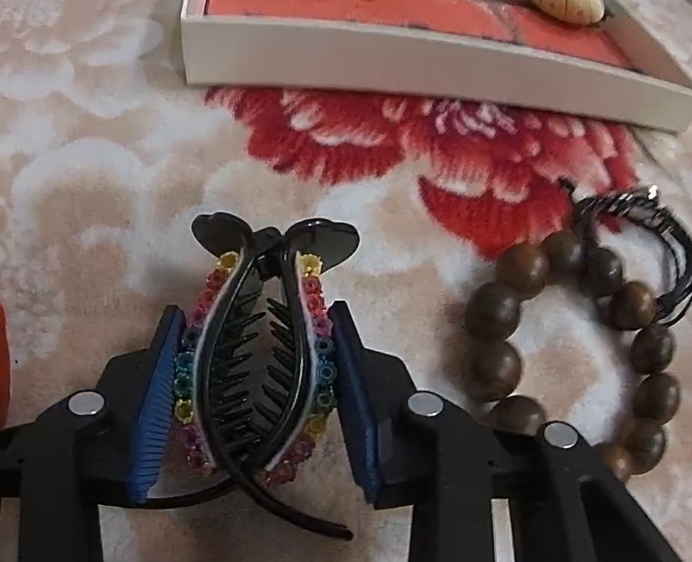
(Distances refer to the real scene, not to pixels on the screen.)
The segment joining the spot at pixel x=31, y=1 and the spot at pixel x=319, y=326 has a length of 294 mm.
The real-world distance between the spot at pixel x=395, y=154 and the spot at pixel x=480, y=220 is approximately 45 mm.
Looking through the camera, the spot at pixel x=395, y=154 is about 187 mm away.
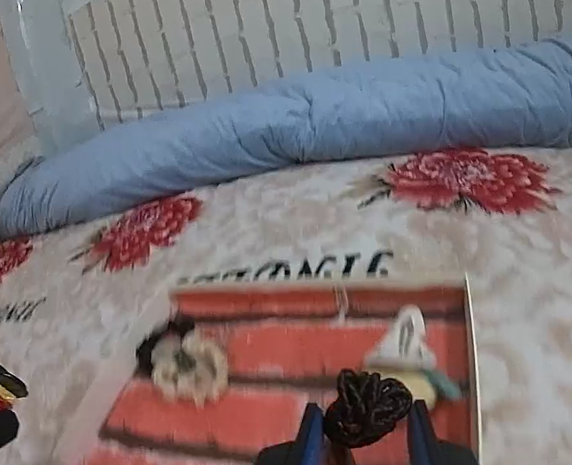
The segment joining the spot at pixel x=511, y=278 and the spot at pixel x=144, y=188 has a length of 741 mm.
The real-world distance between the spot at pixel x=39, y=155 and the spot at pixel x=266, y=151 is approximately 980 mm.
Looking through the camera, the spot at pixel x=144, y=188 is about 840 mm away.
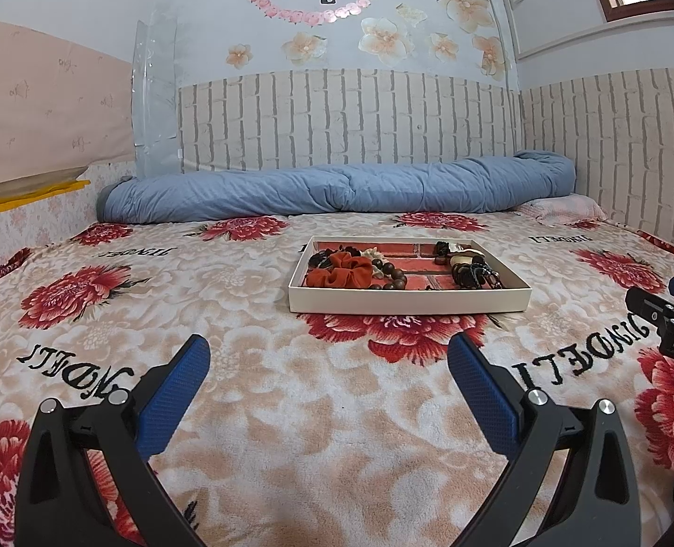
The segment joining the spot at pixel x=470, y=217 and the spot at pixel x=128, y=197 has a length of 1249 mm.
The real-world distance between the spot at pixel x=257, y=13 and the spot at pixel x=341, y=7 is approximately 420 mm.
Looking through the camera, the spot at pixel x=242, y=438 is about 183 mm away.
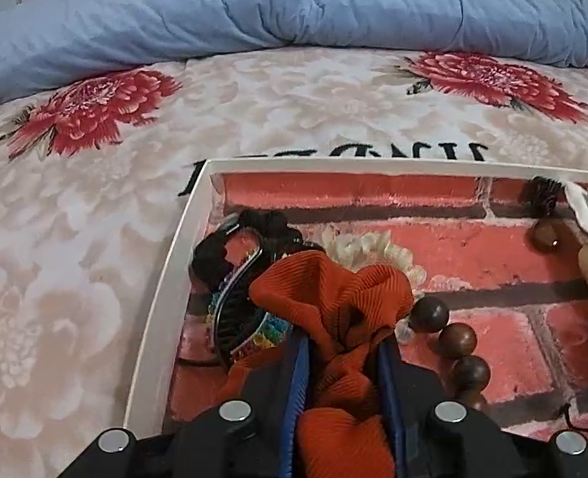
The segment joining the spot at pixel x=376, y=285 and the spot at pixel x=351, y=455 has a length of 54 mm.
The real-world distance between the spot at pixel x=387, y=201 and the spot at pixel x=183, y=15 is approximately 476 mm.
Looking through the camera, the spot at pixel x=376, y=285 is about 116 mm away.
